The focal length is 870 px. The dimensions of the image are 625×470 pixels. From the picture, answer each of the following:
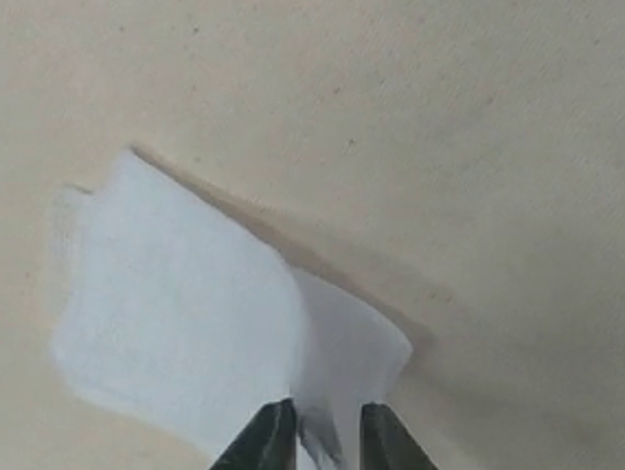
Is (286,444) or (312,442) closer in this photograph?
(286,444)

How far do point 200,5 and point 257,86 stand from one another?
0.02 meters

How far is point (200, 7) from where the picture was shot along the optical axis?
0.15 meters

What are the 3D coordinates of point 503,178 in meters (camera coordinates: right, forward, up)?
(0.031, 0.140, 0.009)

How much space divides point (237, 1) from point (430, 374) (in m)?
0.07

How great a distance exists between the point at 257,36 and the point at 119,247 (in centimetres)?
5.1

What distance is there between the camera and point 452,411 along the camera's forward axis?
0.520ft

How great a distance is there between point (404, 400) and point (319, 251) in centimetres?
3.3

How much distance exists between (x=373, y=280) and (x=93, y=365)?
67 millimetres

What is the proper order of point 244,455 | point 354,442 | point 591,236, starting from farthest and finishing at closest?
point 354,442, point 591,236, point 244,455

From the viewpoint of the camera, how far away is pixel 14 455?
0.20m

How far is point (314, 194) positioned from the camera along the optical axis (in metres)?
0.15

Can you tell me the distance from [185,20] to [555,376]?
8.8 cm

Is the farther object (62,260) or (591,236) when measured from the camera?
(62,260)

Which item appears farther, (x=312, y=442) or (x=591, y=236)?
(x=312, y=442)

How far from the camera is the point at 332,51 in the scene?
14.3 cm

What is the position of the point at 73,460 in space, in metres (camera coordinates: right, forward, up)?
(-0.055, 0.196, -0.052)

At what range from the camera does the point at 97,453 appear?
0.632 feet

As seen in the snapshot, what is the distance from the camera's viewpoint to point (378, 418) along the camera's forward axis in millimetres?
132

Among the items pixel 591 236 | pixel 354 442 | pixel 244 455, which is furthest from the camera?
pixel 354 442

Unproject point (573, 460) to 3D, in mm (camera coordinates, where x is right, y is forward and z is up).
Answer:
(48, 154, -41)

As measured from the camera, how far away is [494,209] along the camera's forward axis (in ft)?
0.47

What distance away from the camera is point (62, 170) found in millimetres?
168
